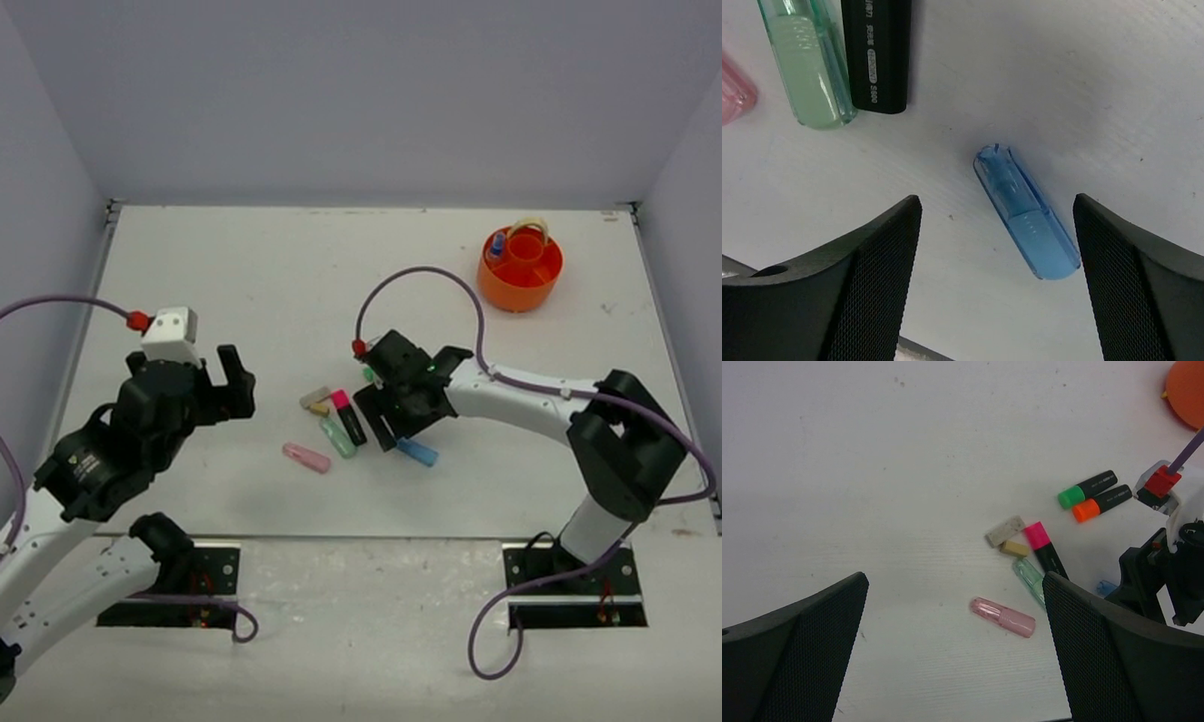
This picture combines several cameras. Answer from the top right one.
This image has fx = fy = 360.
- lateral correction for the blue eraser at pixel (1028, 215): right 1.5 cm
